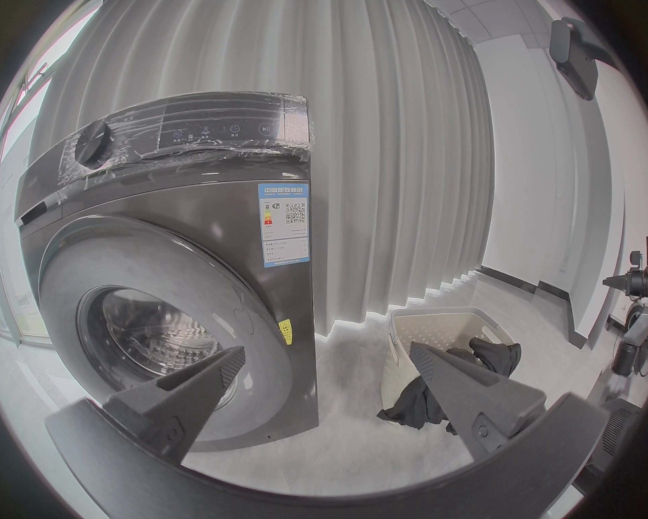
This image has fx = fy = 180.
true distance point x=430, y=305 to point x=348, y=299: 68.2 cm
range point x=317, y=401 to point x=274, y=366: 27.7 cm
nearest to cam (point x=430, y=305|point x=274, y=366): Point x=274, y=366
point x=465, y=334 depth estimate: 54.3 cm
which farther point x=348, y=299 or point x=317, y=401: Point x=348, y=299
farther object (point x=255, y=136 | point x=434, y=274): Point x=434, y=274
est. distance point x=434, y=274 to point x=255, y=136: 149.6 cm
